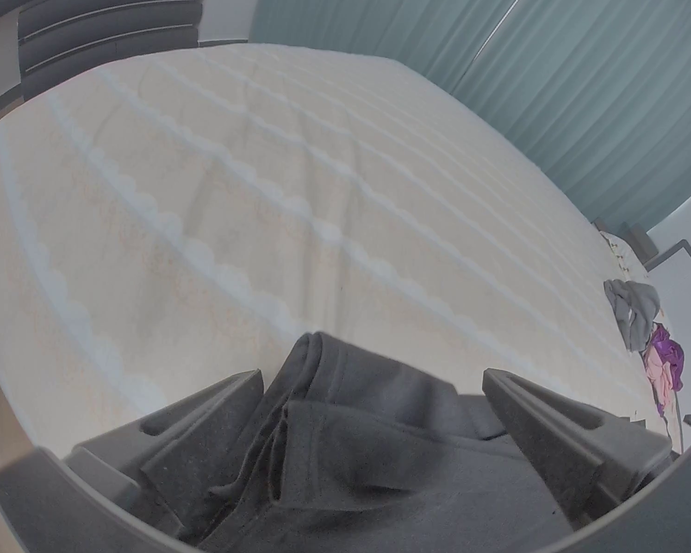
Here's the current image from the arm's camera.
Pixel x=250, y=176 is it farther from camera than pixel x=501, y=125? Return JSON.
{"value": false}

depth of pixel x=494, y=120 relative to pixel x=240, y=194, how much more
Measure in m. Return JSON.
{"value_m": 0.898}

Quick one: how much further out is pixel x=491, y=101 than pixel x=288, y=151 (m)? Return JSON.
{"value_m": 0.789}

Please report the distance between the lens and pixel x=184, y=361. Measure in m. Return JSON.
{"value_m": 0.108}

